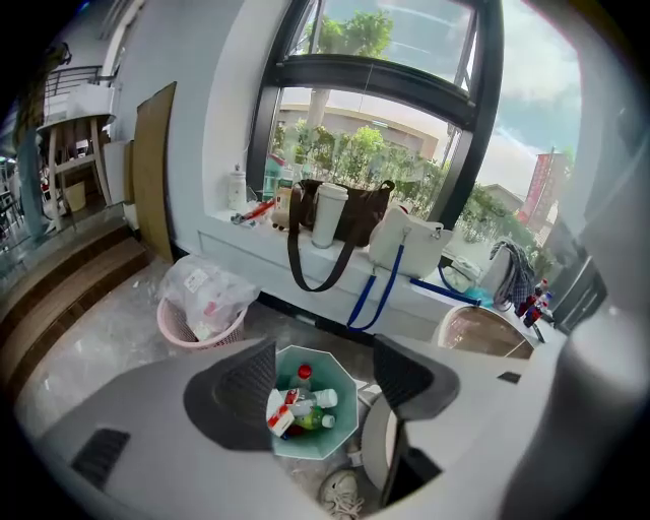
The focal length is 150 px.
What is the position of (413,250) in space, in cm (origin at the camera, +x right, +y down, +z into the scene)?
(26.5, -3.5, 41.8)

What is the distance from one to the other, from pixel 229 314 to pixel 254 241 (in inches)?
10.24

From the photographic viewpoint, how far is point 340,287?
0.50 metres

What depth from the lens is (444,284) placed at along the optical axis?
0.47m

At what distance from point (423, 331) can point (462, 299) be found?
185 millimetres

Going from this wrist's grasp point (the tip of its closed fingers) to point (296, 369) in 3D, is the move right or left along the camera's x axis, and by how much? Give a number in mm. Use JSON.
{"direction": "left", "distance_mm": 82}

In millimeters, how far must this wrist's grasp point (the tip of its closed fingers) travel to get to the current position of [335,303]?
442

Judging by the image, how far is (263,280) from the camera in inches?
23.50

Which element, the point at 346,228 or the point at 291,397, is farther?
the point at 346,228

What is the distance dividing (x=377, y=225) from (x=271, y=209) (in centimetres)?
38.8

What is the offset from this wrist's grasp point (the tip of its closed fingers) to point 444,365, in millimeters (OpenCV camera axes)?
(38, -14, -67)

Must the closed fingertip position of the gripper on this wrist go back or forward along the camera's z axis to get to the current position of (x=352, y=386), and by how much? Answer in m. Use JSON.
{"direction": "forward", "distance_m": 0.159}

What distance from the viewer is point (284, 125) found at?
2.129ft

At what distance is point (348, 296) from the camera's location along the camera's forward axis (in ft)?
1.66

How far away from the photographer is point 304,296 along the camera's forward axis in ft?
1.87

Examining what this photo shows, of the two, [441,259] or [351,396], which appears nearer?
[351,396]

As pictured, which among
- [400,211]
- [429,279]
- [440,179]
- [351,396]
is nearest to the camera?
[351,396]

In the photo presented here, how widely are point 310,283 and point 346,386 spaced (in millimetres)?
313

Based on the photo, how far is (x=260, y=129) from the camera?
1.818ft

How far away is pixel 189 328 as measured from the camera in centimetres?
30.4

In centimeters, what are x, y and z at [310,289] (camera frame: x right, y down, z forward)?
(-4.3, 8.4, 45.0)

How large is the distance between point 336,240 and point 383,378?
1.646 feet

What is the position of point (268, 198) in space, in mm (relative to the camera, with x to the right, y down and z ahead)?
(-234, -265, 591)

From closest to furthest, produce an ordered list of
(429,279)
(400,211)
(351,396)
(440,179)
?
1. (351,396)
2. (400,211)
3. (429,279)
4. (440,179)

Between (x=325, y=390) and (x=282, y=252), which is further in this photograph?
(x=282, y=252)

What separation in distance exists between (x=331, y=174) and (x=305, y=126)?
293 mm

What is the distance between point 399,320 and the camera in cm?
49.2
